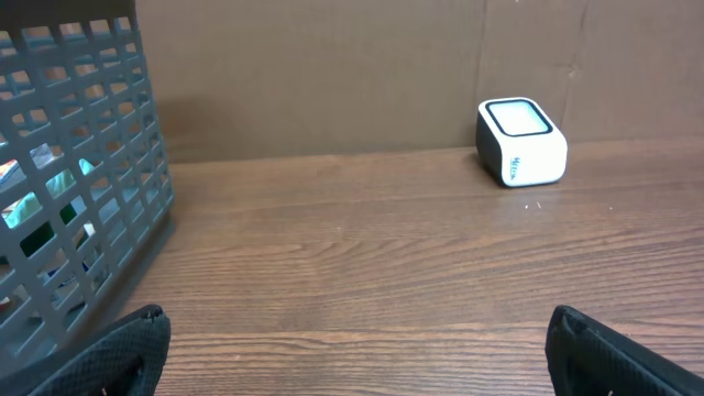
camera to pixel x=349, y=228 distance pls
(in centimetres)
Around 43 cm.
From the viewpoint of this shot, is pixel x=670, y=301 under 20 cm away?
No.
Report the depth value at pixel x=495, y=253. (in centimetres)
Around 37 cm.
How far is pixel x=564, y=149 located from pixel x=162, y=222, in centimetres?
Around 52 cm.
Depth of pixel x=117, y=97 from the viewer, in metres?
Around 0.33 m.
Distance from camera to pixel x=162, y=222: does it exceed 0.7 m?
No.
